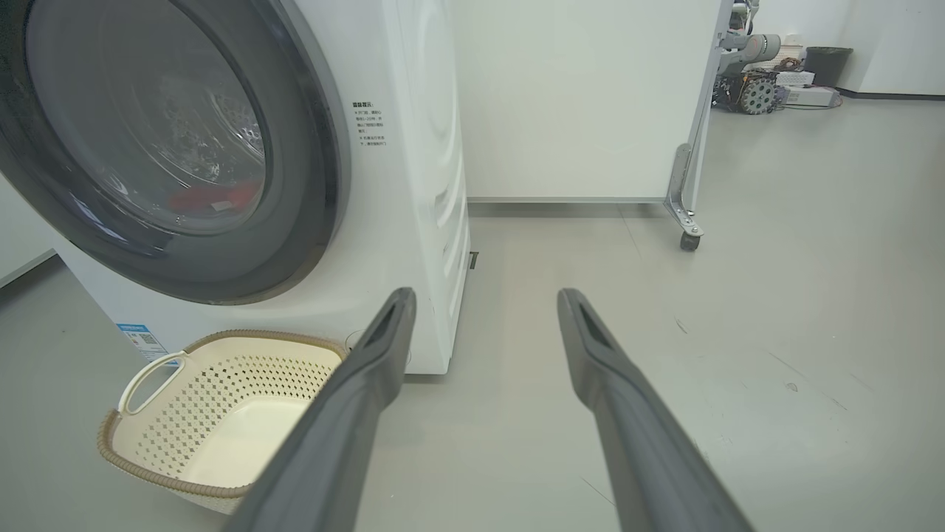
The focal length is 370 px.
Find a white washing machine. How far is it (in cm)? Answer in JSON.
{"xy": [231, 142], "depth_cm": 46.7}
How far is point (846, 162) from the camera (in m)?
1.40
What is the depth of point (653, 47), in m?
0.80
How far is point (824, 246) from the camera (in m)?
0.93
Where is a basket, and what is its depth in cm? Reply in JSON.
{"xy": [195, 442], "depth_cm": 54.6}
